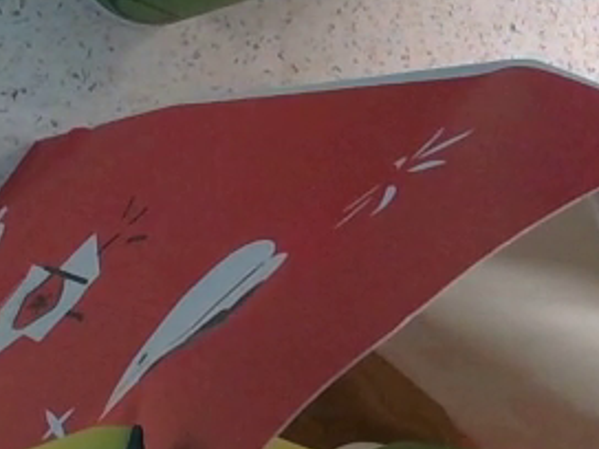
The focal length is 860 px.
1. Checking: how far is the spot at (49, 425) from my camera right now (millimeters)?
I'd say 146 millimeters.
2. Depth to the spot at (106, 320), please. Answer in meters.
Roughly 0.155 meters from the viewpoint.
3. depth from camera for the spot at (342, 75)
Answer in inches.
Close to 15.6 inches.
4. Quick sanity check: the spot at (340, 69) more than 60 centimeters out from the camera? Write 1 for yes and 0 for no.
0
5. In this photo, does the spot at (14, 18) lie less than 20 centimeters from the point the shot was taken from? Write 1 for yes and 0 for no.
0
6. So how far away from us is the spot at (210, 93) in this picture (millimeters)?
About 361 millimeters from the camera.
